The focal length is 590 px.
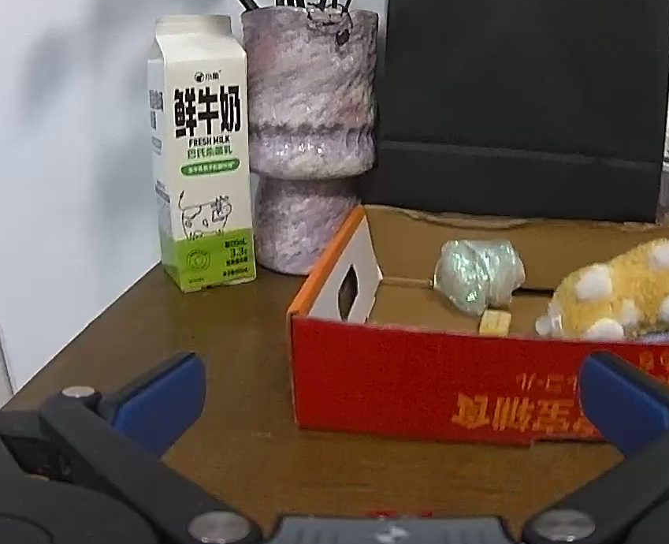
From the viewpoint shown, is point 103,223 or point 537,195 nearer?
point 537,195

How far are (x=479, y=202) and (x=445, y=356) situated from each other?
24.5 centimetres

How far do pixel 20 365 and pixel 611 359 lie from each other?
2.878 feet

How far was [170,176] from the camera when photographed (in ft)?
1.540

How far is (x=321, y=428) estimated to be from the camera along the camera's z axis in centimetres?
32.4

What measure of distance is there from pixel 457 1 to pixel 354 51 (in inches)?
3.86

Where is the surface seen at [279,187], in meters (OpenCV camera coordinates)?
(-0.050, -0.076, 0.526)

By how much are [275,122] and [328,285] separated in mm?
186

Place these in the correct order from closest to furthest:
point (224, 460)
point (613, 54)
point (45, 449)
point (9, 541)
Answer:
point (9, 541)
point (45, 449)
point (224, 460)
point (613, 54)

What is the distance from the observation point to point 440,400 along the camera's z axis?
299 mm

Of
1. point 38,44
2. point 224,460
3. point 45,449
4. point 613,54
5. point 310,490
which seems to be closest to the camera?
point 45,449

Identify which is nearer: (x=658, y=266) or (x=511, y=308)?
(x=658, y=266)

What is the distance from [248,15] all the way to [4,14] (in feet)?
1.301

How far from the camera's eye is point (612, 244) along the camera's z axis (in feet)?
1.546

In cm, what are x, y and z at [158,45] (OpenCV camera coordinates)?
(-14.9, -18.2, 44.5)

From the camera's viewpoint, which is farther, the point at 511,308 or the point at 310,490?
the point at 511,308

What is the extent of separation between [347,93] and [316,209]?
0.353 ft

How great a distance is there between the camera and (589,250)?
47.8cm

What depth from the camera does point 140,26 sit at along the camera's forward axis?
602 mm

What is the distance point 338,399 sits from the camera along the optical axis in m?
0.312

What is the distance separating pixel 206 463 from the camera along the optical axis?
29.7 centimetres

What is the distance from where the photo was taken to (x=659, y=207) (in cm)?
49.2

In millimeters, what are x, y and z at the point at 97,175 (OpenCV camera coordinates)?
(-292, -111, 672)
